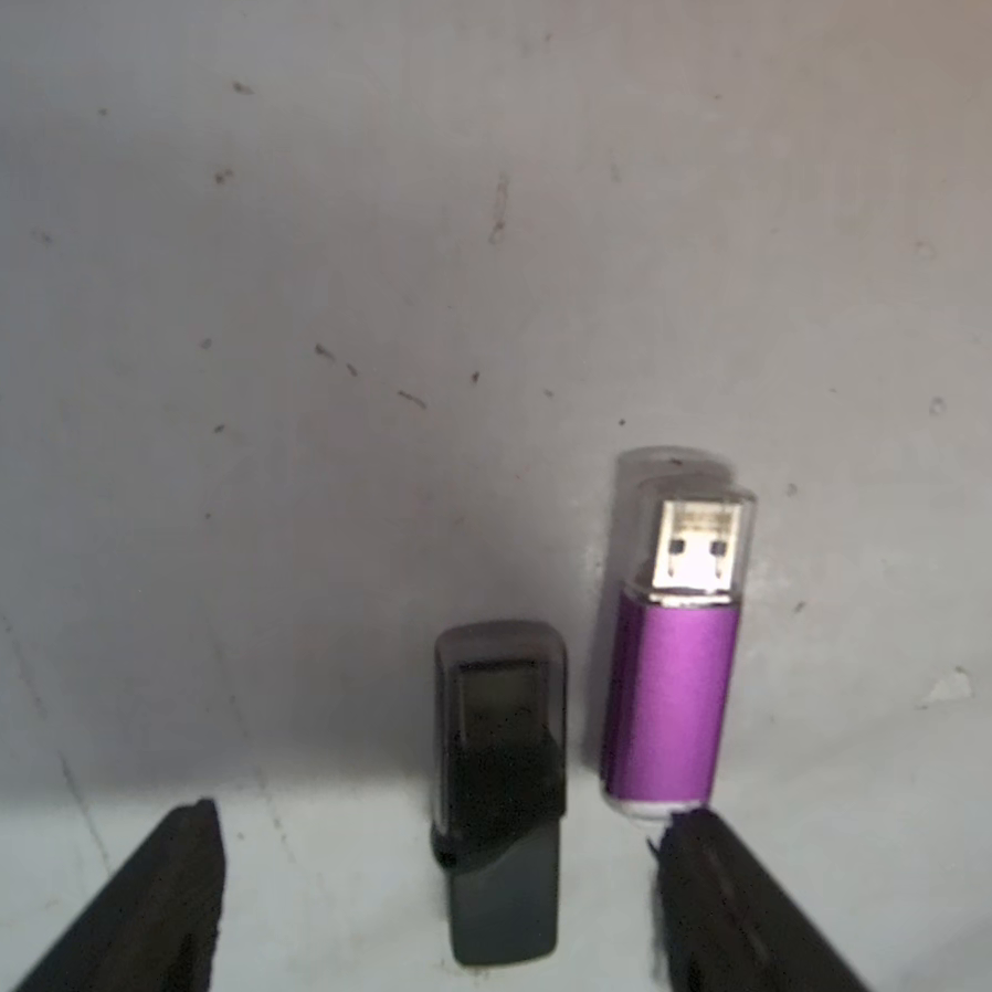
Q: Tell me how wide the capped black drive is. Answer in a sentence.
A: The capped black drive has a width of 0.019m.
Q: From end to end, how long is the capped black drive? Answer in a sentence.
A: From one end to the other, the capped black drive is roughly 0.055m.
